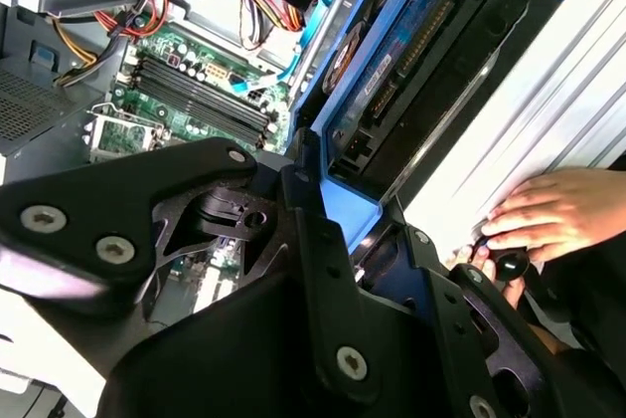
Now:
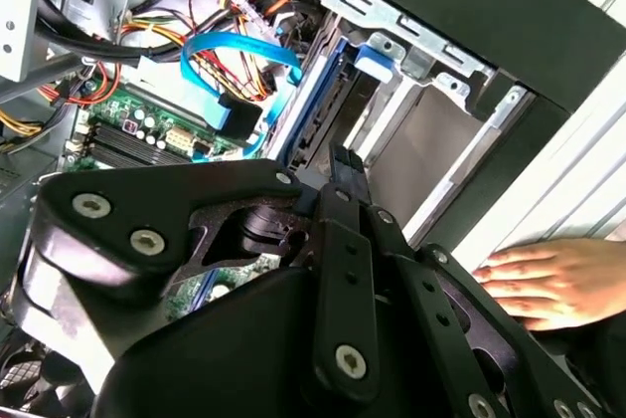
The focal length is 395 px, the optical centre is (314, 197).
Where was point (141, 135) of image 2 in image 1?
[183, 68]
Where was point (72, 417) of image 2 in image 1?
hidden
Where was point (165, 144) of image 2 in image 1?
[204, 77]
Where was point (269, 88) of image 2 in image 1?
[299, 22]
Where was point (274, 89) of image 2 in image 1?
[303, 24]
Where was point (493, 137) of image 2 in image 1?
hidden
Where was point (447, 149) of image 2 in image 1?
hidden
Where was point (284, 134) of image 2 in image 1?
[323, 33]
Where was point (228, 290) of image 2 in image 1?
hidden
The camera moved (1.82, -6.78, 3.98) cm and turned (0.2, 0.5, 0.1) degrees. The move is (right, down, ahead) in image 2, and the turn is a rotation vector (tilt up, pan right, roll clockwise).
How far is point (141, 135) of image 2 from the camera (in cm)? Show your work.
In image 1: (183, 68)
Lens distortion: small
With the camera's turn undone = (183, 68) rotated by (-0.2, -0.5, -0.1) degrees = (179, 69)
Shift in y = 69 − 135 = -66 px
Pixels from centre = 69 − 197 = -128 px
Depth = (focal length × move down − pixels from centre × move ahead) / shift = (395 × (-6.78) − (-128) × 3.98) / (-66) = (-2678.1 − (-509.44)) / (-66) = -2168.66 / (-66) = 32.9 cm
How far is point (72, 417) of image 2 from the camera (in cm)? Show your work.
In image 1: hidden, so can't triangulate
Depth by eye ≈ 31.7 cm
